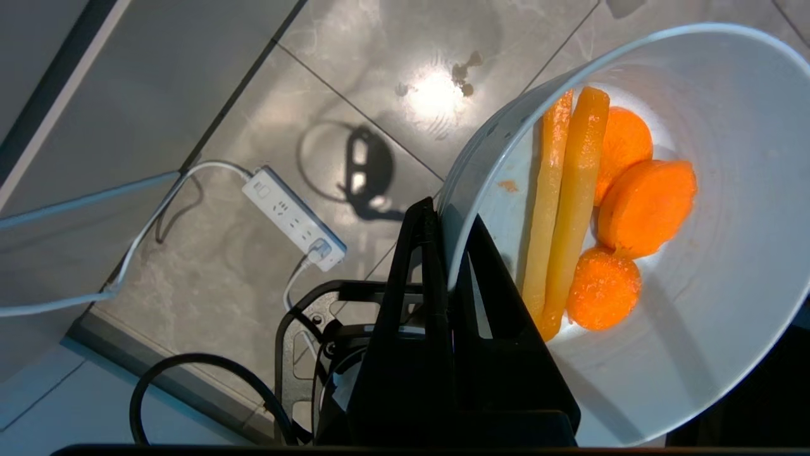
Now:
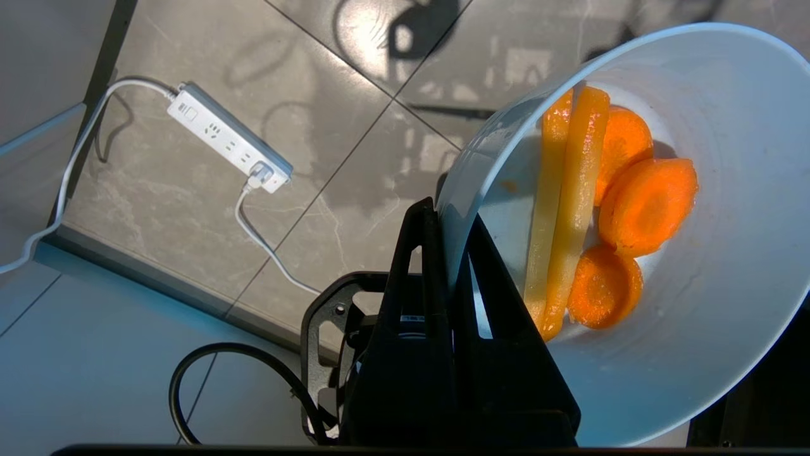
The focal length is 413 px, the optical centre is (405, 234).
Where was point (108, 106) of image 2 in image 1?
[183, 187]
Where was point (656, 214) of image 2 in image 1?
moved
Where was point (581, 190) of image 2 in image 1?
moved
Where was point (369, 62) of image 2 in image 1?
[428, 151]
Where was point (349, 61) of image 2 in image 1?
[410, 149]
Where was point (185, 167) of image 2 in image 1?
[240, 248]
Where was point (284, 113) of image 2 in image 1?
[346, 196]
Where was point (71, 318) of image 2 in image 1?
[88, 409]
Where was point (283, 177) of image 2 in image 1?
[339, 256]
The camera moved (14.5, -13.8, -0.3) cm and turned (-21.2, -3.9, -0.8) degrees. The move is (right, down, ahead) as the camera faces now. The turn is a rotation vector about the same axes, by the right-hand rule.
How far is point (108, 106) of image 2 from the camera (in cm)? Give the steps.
Match in image 1: (183, 187)
Lens distortion: small
Without the rotation = (183, 187) rotated by (21.2, 3.9, 0.8) degrees = (196, 19)
Disparity in x = 196 - 108 = 88 px
Pixels from centre = 196 - 405 = -209 px
Depth = (focal length * move right - pixels from centre * move ahead) / disparity = (413 * 14.5 - (-209) * (-0.3)) / 88 = (5988.5 - 62.7) / 88 = 5925.8 / 88 = 67.3 cm
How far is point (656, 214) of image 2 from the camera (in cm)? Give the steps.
Match in image 1: it moved, so can't triangulate
Depth by eye ≈ 13.9 cm
